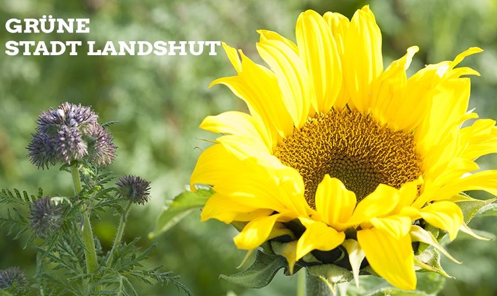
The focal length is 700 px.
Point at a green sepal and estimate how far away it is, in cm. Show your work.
Location: (258, 271)
Edge pixels: (219, 278), (285, 259)
Size in the image = sqrt((285 - 219)^2 + (278 - 259)^2) = 69 px
True size: about 3.1 cm
Depth = focal length * true size / size in the image = 700 * 3.1 / 69 = 31.4 cm
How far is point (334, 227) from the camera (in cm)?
31.7
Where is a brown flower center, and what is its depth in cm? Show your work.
Location: (349, 154)
Edge pixels: (276, 148), (420, 159)
Size in the image = sqrt((420 - 276)^2 + (159 - 148)^2) = 144 px
True size: about 8.0 cm
Depth = focal length * true size / size in the image = 700 * 8.0 / 144 = 38.9 cm
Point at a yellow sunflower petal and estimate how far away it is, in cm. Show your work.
Location: (362, 58)
Edge pixels: (360, 111), (364, 11)
Size in the image = sqrt((364 - 360)^2 + (111 - 11)^2) = 100 px
True size: about 5.3 cm
Depth = focal length * true size / size in the image = 700 * 5.3 / 100 = 37.1 cm
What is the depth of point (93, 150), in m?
0.301
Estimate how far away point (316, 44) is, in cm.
36.4
